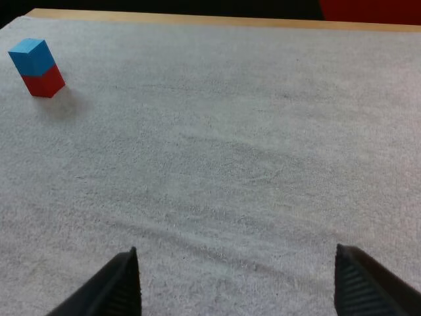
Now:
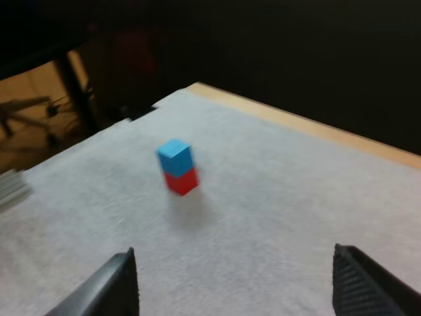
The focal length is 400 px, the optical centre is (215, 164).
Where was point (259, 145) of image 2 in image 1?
[116, 41]
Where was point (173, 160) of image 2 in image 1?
[31, 58]
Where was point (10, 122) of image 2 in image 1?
out of view
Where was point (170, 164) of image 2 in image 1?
[28, 63]
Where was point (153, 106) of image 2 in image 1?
out of view
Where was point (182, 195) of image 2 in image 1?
[50, 97]
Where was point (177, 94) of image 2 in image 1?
[18, 20]
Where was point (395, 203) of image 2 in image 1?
[244, 52]
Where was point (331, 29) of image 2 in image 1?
out of view
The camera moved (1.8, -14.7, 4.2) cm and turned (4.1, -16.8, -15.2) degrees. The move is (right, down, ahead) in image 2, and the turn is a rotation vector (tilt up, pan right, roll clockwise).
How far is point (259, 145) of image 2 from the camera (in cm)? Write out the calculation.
Match in image 1: (116, 41)
Lens distortion: small
Without the rotation = (116, 41) rotated by (-4.1, 16.8, 15.2) degrees = (265, 68)
Shift in y = 68 - 145 = -77 px
Pixels from centre = 68 - 164 = -96 px
Depth = (focal length × move down - pixels from centre × move ahead) / shift = (400 × (-14.7) - (-96) × 4.2) / (-77) = (-5880 - (-403.2)) / (-77) = -5476.8 / (-77) = 71.1 cm
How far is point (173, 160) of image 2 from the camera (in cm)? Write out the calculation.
Match in image 1: (31, 58)
Lens distortion: small
Without the rotation = (31, 58) rotated by (-4.1, 16.8, 15.2) degrees = (187, 69)
Shift in y = 69 - 160 = -91 px
Pixels from centre = 69 - 164 = -95 px
Depth = (focal length × move down - pixels from centre × move ahead) / shift = (400 × (-14.7) - (-95) × 4.2) / (-91) = (-5880 - (-399)) / (-91) = -5481 / (-91) = 60.2 cm
